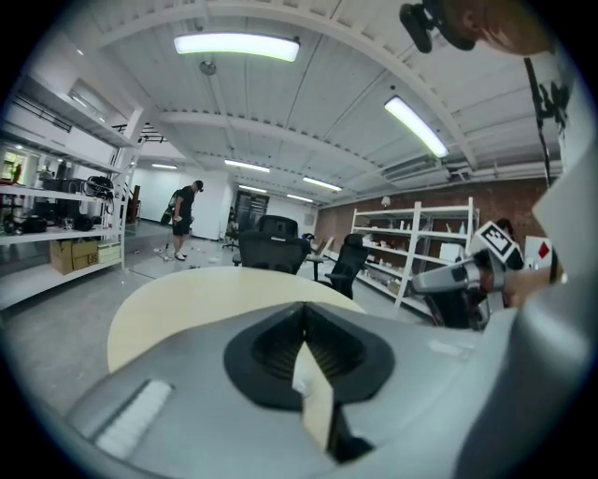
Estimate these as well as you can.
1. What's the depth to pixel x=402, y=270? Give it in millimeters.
2351
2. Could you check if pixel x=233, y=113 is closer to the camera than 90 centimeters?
No
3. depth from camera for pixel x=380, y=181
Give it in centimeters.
313.8
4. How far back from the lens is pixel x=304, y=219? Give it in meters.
4.835
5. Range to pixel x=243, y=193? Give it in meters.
4.431
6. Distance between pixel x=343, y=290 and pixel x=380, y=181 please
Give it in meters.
3.116
